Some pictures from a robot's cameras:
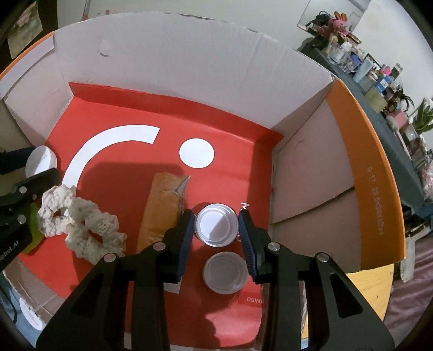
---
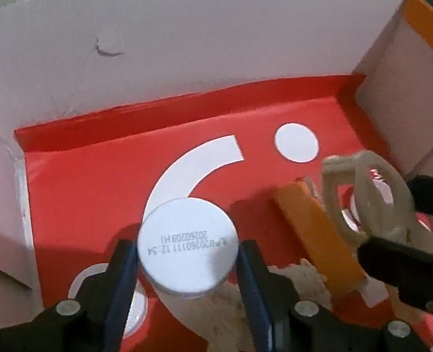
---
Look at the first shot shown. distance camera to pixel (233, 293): 10.0 cm
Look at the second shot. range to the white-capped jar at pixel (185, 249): 11.5 cm
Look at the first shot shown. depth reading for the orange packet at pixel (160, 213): 10.9 cm
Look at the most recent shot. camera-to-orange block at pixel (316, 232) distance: 17.0 cm
